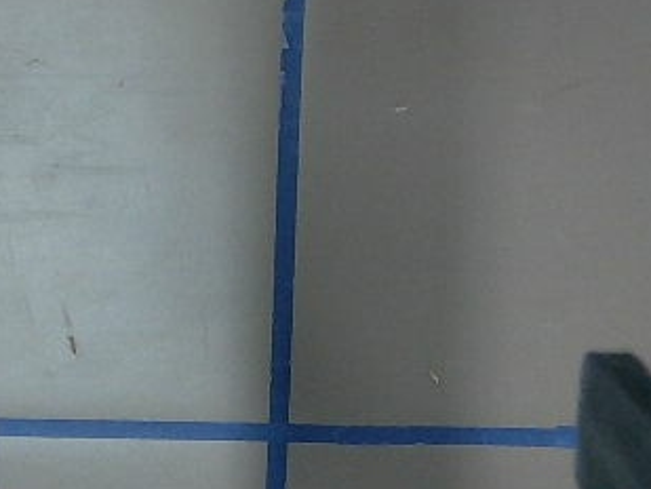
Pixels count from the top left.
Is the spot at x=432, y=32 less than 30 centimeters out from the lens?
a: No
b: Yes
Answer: a
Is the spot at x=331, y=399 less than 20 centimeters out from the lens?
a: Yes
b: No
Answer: b
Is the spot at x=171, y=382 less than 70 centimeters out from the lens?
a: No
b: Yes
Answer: b
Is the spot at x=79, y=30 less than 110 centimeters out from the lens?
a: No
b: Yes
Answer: b
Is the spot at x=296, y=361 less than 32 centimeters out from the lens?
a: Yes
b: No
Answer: b
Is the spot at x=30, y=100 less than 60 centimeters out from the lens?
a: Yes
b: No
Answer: a
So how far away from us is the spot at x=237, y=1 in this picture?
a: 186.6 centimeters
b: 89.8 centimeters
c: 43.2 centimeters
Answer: c
